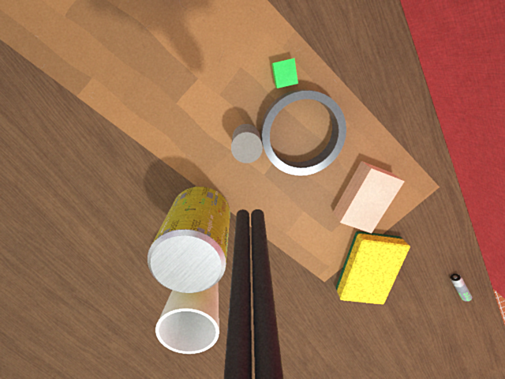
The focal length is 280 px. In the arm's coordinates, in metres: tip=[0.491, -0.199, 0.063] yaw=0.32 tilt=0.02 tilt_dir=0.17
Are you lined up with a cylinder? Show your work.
Cylinder: pixel (246, 144)
Spot straight below the gripper: (246, 149)
Gap right in the image ≈ 0.001 m
Gap up in the image ≈ 0.005 m
Image right, in the arm's axes = (cos(yaw), sin(yaw)) = (cos(0.32), sin(0.32)) = (0.949, 0.315)
Image up, in the arm's axes = (-sin(yaw), cos(yaw)) = (-0.315, 0.949)
Move = gap right × image right + gap up × image up = 0.001 × (0.949, 0.315) + 0.005 × (-0.315, 0.949) = (-0.001, 0.005) m
Goal = tip + move = (0.491, -0.199) + (-0.001, 0.005) = (0.490, -0.194) m
Distance to move = √((-0.001)² + 0.005²) = 0.005 m
Lined up (within 0.02 m)? 0.005 < 0.02, so yes
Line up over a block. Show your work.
Block: pixel (285, 73)
Spot straight below the gripper: (246, 149)
Gap right in the image ≈ 0.042 m
Gap up in the image ≈ 0.070 m
Image right, in the arm's axes = (cos(yaw), sin(yaw)) = (cos(0.32), sin(0.32)) = (0.949, 0.315)
Image up, in the arm's axes = (-sin(yaw), cos(yaw)) = (-0.315, 0.949)
Move = gap right × image right + gap up × image up = 0.042 × (0.949, 0.315) + 0.070 × (-0.315, 0.949) = (0.018, 0.080) m
Goal = tip + move = (0.491, -0.199) + (0.018, 0.080) = (0.509, -0.119) m
Distance to move = √(0.018² + 0.080²) = 0.082 m
Lined up before the move (within 0.02 m)? 0.082 ≥ 0.02, so no
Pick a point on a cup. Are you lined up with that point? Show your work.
Cup: pixel (189, 324)
Spot straight below the gripper: (246, 149)
Gap right in the image ≈ -0.074 m
Gap up in the image ≈ -0.207 m
Image right, in the arm's axes = (cos(yaw), sin(yaw)) = (cos(0.32), sin(0.32)) = (0.949, 0.315)
Image up, in the arm's axes = (-sin(yaw), cos(yaw)) = (-0.315, 0.949)
Move = gap right × image right + gap up × image up = -0.074 × (0.949, 0.315) + (-0.207) × (-0.315, 0.949) = (-0.005, -0.220) m
Goal = tip + move = (0.491, -0.199) + (-0.005, -0.220) = (0.486, -0.419) m
Distance to move = √((-0.005)² + (-0.220)²) = 0.220 m
Lined up (within 0.02 m)? 0.220 ≥ 0.02, so no
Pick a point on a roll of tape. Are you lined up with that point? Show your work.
Roll of tape: pixel (329, 149)
Spot straight below the gripper: (246, 149)
Gap right in the image ≈ 0.096 m
Gap up in the image ≈ -0.012 m
Image right, in the arm's axes = (cos(yaw), sin(yaw)) = (cos(0.32), sin(0.32)) = (0.949, 0.315)
Image up, in the arm's axes = (-sin(yaw), cos(yaw)) = (-0.315, 0.949)
Move = gap right × image right + gap up × image up = 0.096 × (0.949, 0.315) + (-0.012) × (-0.315, 0.949) = (0.095, 0.019) m
Goal = tip + move = (0.491, -0.199) + (0.095, 0.019) = (0.586, -0.180) m
Distance to move = √(0.095² + 0.019²) = 0.097 m
Lined up (within 0.02 m)? 0.097 ≥ 0.02, so no
